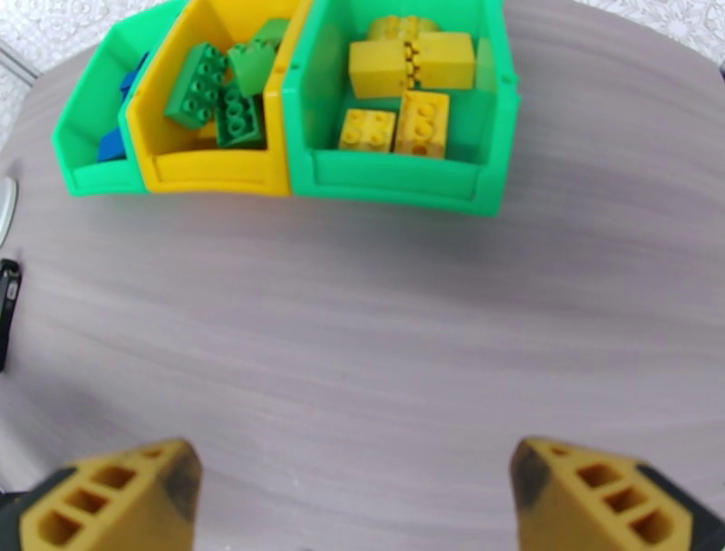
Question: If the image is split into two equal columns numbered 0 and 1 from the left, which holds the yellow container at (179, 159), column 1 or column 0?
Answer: Column 0

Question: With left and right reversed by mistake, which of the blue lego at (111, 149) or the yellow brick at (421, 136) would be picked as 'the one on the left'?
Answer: The yellow brick

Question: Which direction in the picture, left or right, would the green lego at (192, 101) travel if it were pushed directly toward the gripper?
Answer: Right

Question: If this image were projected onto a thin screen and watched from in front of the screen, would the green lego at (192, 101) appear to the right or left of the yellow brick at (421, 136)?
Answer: Left

